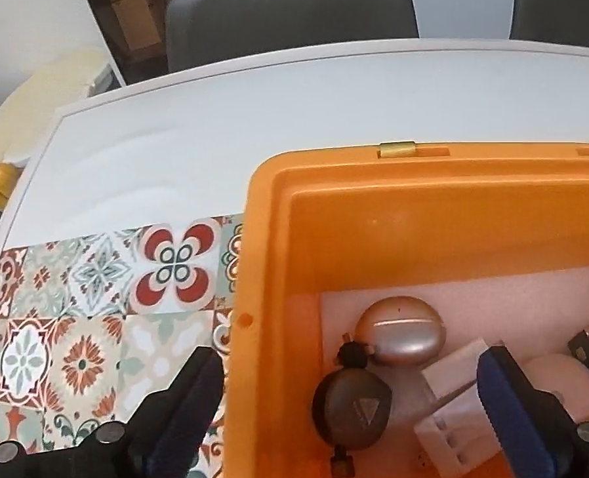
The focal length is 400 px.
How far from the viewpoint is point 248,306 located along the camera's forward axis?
0.570ft

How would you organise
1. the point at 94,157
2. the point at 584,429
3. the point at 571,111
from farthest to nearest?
the point at 94,157, the point at 571,111, the point at 584,429

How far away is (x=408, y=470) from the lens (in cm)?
23.3

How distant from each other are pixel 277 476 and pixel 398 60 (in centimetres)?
51.3

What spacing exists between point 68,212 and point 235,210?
23.4 centimetres

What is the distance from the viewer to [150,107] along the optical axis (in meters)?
0.537

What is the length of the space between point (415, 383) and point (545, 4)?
0.604m

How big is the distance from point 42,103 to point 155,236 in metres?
1.182

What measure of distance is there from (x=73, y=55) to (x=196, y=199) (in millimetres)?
1396

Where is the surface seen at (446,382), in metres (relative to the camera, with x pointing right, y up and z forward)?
(0.093, -0.090, 0.228)

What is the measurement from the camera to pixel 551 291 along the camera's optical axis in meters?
0.275

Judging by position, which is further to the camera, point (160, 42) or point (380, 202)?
point (160, 42)

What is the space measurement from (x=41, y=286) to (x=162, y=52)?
0.967m

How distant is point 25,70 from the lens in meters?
1.337

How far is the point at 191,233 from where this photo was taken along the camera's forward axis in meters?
0.392

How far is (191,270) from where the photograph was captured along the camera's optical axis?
1.205 ft

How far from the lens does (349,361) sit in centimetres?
25.6

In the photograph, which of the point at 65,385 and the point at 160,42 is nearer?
the point at 65,385

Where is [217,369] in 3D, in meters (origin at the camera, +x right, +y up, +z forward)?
(-0.023, -0.038, 0.113)

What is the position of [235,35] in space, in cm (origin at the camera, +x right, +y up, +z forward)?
(-9.6, 30.6, 55.1)

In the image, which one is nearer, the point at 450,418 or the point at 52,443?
the point at 450,418

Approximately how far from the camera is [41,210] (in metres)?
0.467

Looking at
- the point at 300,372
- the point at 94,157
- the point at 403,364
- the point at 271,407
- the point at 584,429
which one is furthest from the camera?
the point at 94,157
